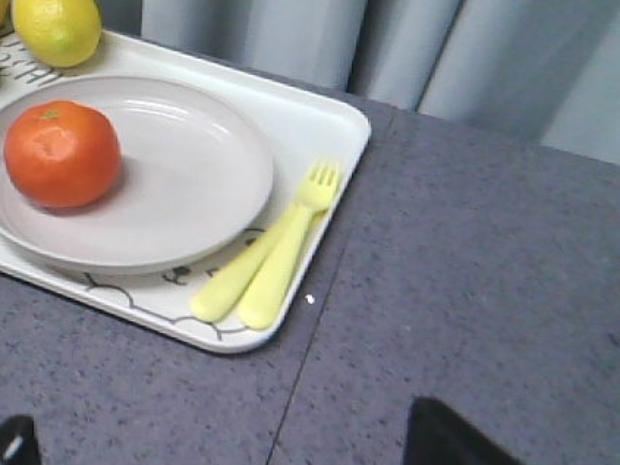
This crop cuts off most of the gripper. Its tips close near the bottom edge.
Q1. Does the plate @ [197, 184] lie on the left-hand or right-hand side of the gripper?
A1. left

